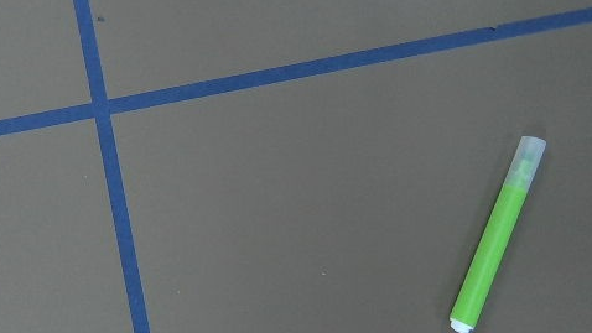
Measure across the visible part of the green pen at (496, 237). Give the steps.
Physical span ≈ 13.5 cm
Endpoints: (458, 332), (536, 138)
Span in pixels = √((536 - 458)² + (332 - 138)²) = 209 px
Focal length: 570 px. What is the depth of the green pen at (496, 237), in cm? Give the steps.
Depth = focal length × physical span / span in pixels = 570 × 13.5 / 209 = 36.8 cm
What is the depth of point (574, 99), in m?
0.387
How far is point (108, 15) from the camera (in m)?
0.384
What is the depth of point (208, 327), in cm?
37.1
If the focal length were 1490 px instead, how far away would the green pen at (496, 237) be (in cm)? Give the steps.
Depth = focal length × physical span / span in pixels = 1490 × 13.5 / 209 = 96.2 cm
